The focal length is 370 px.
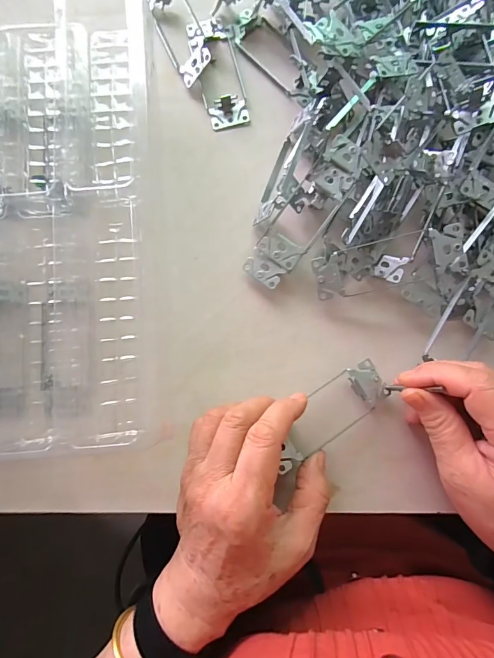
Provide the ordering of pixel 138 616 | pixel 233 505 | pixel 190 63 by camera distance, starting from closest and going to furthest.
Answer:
pixel 233 505, pixel 138 616, pixel 190 63

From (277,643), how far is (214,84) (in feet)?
1.353

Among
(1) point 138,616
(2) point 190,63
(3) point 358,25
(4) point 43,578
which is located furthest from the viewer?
(4) point 43,578

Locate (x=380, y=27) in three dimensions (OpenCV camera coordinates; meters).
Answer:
(0.102, -0.230, 0.284)

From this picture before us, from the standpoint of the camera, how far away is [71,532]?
123.7cm

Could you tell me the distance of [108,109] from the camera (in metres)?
0.282

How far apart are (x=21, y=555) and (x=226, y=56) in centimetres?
132.1

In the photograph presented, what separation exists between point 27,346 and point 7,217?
9.7cm

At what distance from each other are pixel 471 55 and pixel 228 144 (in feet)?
0.699

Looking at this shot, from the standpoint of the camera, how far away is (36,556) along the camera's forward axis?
43.80 inches

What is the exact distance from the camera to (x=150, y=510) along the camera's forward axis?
27.5 centimetres

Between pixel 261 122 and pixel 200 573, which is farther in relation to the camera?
pixel 261 122

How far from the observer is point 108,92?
28.3 centimetres

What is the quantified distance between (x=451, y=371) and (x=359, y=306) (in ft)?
0.292

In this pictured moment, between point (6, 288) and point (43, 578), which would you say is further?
point (43, 578)

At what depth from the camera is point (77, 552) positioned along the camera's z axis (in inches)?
49.08

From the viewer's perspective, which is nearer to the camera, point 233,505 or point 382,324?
point 233,505

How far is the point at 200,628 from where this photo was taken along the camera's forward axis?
0.771 ft

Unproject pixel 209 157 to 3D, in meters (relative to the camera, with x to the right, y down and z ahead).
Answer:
(-0.033, -0.147, 0.319)

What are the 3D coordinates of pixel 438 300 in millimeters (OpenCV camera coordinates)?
(150, -22, 291)

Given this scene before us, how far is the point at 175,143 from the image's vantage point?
315mm

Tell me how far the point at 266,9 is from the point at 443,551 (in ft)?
1.632

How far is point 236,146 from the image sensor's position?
0.321 meters
